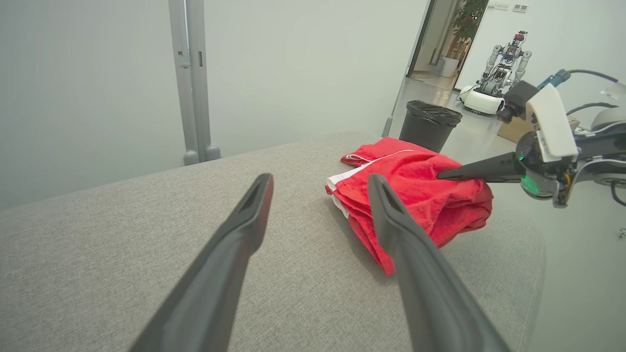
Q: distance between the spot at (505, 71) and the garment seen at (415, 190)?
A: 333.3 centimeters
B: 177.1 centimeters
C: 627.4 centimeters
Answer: A: 333.3 centimeters
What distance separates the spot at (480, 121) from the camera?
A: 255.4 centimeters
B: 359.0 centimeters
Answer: A: 255.4 centimeters
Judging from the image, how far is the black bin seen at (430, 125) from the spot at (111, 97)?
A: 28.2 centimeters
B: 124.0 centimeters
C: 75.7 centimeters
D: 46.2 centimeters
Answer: B: 124.0 centimeters
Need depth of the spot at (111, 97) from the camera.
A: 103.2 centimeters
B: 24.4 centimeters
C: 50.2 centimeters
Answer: C: 50.2 centimeters
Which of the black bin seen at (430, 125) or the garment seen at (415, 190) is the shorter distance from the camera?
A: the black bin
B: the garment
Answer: B: the garment
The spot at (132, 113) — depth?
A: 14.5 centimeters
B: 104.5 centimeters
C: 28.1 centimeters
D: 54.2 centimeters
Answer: D: 54.2 centimeters
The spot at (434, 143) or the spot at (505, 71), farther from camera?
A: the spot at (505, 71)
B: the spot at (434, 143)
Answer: A: the spot at (505, 71)
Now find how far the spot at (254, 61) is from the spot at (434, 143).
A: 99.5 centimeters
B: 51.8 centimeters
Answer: A: 99.5 centimeters
